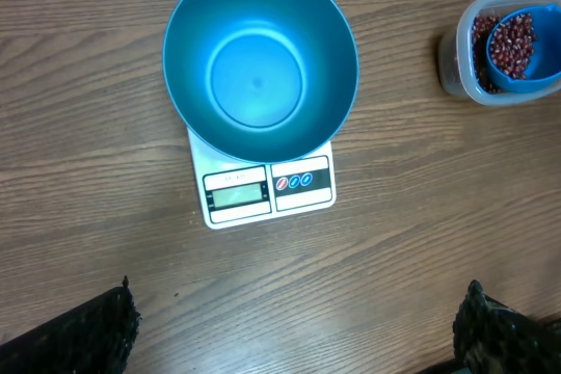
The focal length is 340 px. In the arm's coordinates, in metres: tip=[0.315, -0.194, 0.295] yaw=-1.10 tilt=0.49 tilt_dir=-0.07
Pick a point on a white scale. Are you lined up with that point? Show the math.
White scale: pixel (251, 192)
Spot straight below the gripper: (231, 206)
Offset right in the image ≈ 0.022 m
Offset up in the image ≈ 0.016 m
Image right, in the arm's axes = (cos(yaw), sin(yaw)) = (cos(-1.10), sin(-1.10)) = (0.454, -0.891)
Image up, in the arm's axes = (-sin(yaw), cos(yaw)) = (0.891, 0.454)
Move = offset right × image right + offset up × image up = 0.022 × (0.454, -0.891) + 0.016 × (0.891, 0.454) = (0.024, -0.012) m
New position = tip + move = (0.315, -0.194) + (0.024, -0.012) = (0.339, -0.206) m
Length of the move = √(0.024² + (-0.012)²) = 0.027 m
Lined up (within 0.02 m)? 0.027 ≥ 0.02, so no
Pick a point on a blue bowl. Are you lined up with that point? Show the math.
Blue bowl: pixel (261, 56)
Spot straight below the gripper: (231, 206)
Offset right in the image ≈ 0.027 m
Offset up in the image ≈ 0.157 m
Image right, in the arm's axes = (cos(yaw), sin(yaw)) = (cos(-1.10), sin(-1.10)) = (0.454, -0.891)
Image up, in the arm's axes = (-sin(yaw), cos(yaw)) = (0.891, 0.454)
Move = offset right × image right + offset up × image up = 0.027 × (0.454, -0.891) + 0.157 × (0.891, 0.454) = (0.152, 0.047) m
New position = tip + move = (0.315, -0.194) + (0.152, 0.047) = (0.467, -0.147) m
Length of the move = √(0.152² + 0.047²) = 0.159 m
Lined up (within 0.02 m)? 0.159 ≥ 0.02, so no
